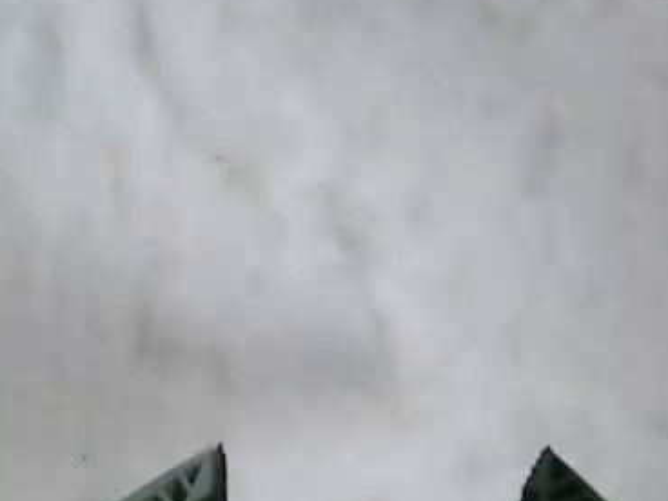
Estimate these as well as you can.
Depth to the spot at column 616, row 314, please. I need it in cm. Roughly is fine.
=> 15 cm
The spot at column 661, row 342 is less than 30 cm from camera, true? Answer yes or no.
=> Yes
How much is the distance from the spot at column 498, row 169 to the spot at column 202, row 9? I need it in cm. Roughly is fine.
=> 6 cm
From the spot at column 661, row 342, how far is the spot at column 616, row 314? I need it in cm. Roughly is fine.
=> 1 cm
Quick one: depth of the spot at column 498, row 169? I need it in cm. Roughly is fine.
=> 15 cm
